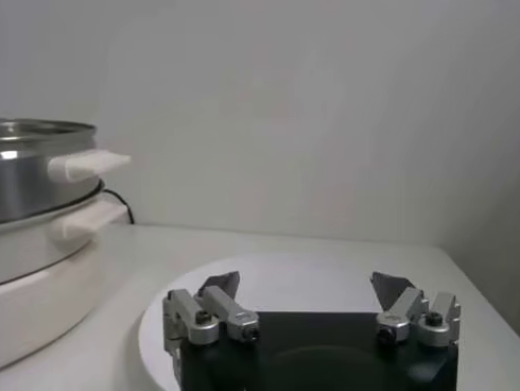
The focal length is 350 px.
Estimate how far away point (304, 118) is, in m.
0.64
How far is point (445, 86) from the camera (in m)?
0.61
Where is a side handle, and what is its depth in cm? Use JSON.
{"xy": [88, 165], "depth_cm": 33.9}
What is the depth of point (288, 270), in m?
0.53
